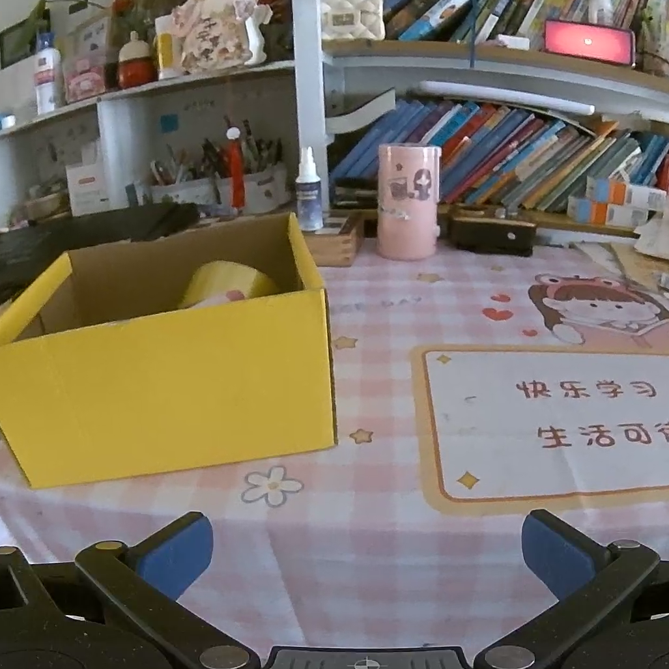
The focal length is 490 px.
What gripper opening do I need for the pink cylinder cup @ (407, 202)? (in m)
roughly 0.083 meters
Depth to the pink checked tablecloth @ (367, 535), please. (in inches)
Depth: 11.1 inches.
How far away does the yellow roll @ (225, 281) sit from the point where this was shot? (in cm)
It's roughly 37.9 centimeters from the lens.
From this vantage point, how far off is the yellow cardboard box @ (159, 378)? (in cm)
Somewhere near 27.3 centimeters.
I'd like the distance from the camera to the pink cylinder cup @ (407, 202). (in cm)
Roughly 61.6 centimeters.
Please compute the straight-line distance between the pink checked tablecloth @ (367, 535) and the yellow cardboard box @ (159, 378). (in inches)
I get 6.1 inches.
